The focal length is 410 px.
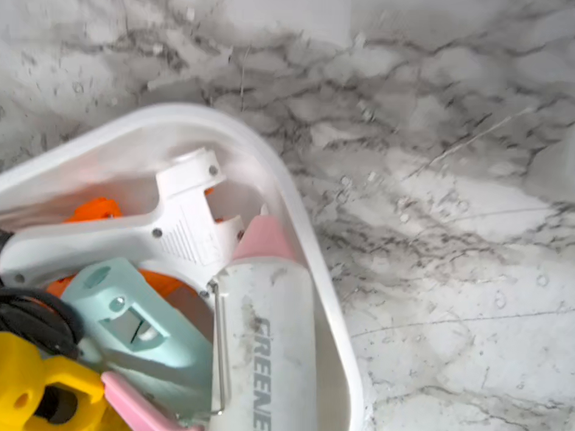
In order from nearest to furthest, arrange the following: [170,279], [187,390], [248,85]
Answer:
[187,390] → [170,279] → [248,85]

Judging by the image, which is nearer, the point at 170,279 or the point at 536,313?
the point at 170,279

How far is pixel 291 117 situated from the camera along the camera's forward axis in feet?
0.705

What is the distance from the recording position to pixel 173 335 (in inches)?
6.57

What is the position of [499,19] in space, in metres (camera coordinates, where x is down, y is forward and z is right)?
(-0.085, 0.208, 0.099)

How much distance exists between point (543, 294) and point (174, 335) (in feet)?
0.607

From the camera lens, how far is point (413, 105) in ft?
0.695

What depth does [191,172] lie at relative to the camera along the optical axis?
0.181 meters

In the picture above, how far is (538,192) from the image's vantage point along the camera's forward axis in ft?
0.697

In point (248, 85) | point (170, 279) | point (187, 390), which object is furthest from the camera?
point (248, 85)

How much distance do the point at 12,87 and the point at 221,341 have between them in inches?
7.21

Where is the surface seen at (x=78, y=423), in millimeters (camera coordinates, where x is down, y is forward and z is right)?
(76, 148, -82)

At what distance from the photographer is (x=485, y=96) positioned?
0.210 metres

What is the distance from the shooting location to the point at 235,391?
0.139m

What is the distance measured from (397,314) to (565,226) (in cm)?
9.1

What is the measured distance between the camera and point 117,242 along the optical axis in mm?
179

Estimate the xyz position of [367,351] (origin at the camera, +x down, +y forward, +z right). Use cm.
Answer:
(7.0, 22.3, 4.3)

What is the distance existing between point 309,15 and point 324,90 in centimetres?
3.5

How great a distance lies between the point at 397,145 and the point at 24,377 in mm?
187

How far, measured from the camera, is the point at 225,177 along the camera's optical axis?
0.618 ft

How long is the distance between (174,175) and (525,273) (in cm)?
18.1

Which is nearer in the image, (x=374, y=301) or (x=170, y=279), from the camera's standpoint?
(x=170, y=279)

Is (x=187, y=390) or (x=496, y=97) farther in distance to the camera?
(x=496, y=97)
